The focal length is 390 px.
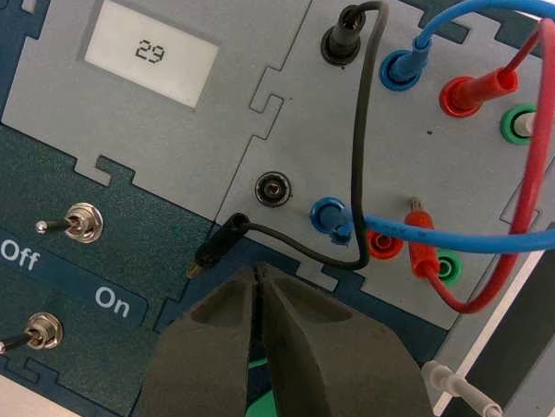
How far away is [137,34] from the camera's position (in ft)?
0.475

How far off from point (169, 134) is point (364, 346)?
0.107 m

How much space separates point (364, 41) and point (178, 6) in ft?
0.227

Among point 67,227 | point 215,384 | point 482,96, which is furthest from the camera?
point 67,227

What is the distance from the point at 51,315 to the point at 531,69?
208 millimetres

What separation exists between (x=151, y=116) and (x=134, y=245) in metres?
0.053

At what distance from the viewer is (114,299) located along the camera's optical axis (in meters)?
0.159

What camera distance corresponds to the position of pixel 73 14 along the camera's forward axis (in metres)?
0.144

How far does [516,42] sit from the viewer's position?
142mm

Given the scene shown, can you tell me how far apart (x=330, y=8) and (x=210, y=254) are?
0.097 m

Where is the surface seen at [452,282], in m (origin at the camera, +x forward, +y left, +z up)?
(0.153, -0.064, -0.027)

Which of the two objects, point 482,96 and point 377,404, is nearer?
point 377,404

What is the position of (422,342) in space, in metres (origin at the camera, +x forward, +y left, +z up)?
(0.159, -0.055, -0.052)

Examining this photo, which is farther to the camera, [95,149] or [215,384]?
[95,149]

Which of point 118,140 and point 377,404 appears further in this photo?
point 118,140

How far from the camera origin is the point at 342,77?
0.145 m

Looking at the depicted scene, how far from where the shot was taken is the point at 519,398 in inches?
6.32

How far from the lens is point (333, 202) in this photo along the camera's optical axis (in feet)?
0.491

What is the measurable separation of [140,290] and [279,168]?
3.00 inches

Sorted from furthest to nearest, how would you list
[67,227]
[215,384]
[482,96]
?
[67,227], [482,96], [215,384]

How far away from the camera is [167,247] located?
0.156 m

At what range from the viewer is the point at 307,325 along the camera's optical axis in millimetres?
88

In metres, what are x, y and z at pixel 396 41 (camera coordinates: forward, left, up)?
(0.143, -0.042, 0.059)
